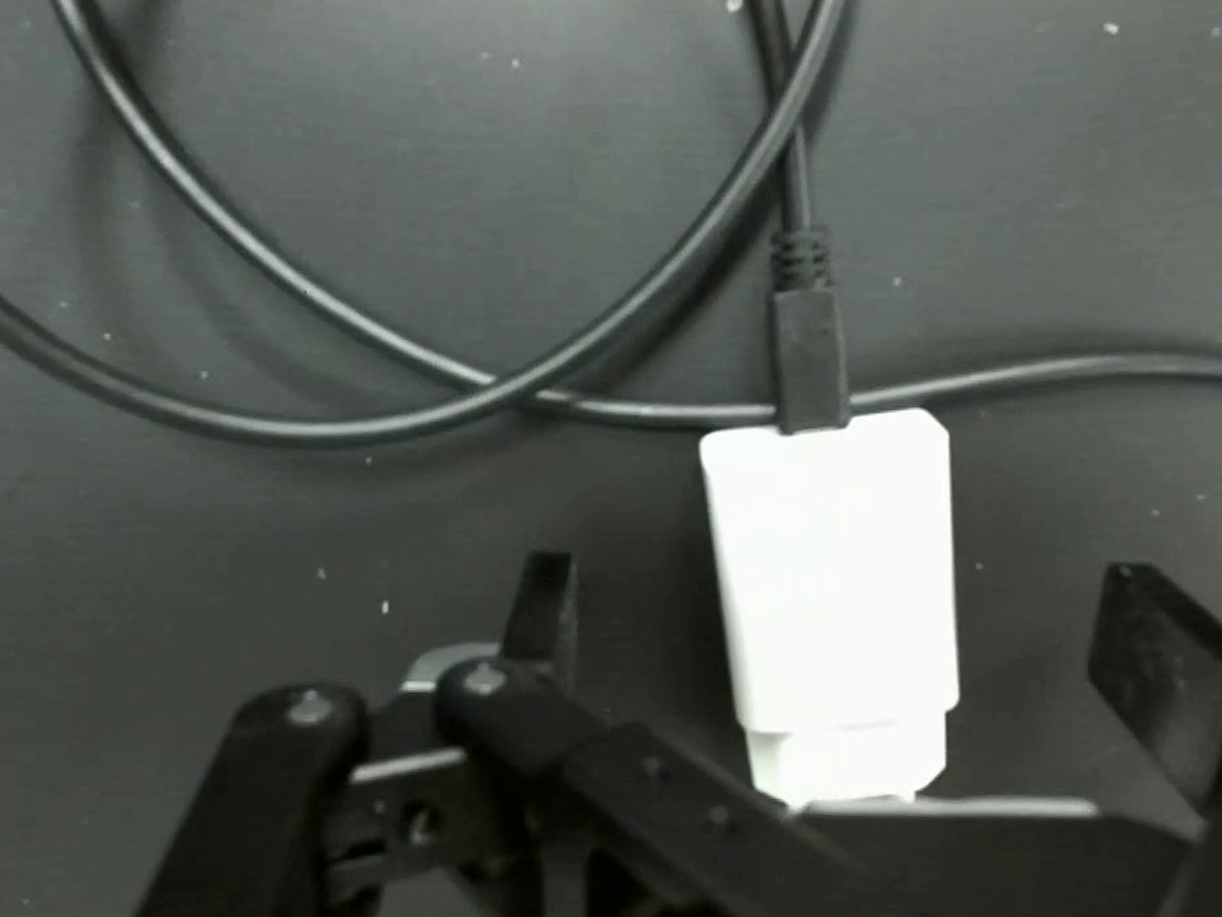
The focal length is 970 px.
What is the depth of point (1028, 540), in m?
0.178
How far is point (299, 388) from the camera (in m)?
0.173
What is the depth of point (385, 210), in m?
0.164
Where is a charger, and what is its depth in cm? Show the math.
Position in the image: (831, 584)
Edge pixels: (725, 626), (956, 599)
Size in the image = √((956 - 725)² + (626 - 599)²) = 233 px
Actual size ≈ 3.9 cm
Distance from the camera = focal length × actual size / size in the image = 970 × 3.9 / 233 = 16.2 cm
